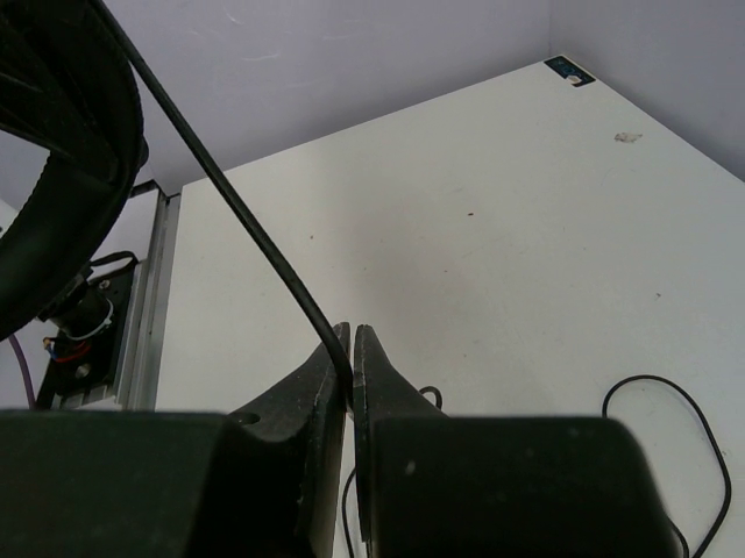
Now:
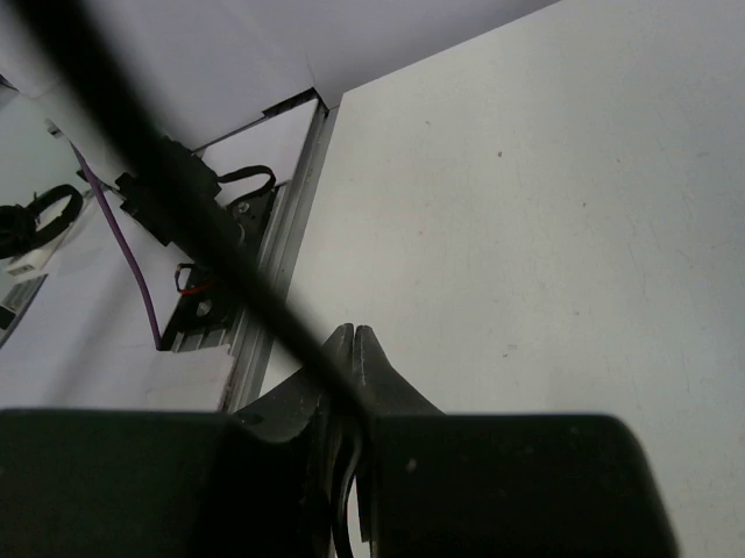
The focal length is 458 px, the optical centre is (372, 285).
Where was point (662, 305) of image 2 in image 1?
[407, 321]
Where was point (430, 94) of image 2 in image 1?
[256, 191]
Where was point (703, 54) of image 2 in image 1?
[420, 177]
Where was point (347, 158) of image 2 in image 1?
[195, 240]
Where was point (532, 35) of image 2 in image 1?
[325, 153]
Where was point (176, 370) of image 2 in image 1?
hidden
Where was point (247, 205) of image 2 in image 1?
[108, 282]
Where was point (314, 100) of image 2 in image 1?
[155, 190]
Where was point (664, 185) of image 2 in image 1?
[404, 255]
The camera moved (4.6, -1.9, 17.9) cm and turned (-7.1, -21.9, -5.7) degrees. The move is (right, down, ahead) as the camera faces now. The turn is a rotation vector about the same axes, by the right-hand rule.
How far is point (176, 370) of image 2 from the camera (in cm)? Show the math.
In image 1: hidden, so can't triangulate
Depth by eye ≈ 44.0 cm
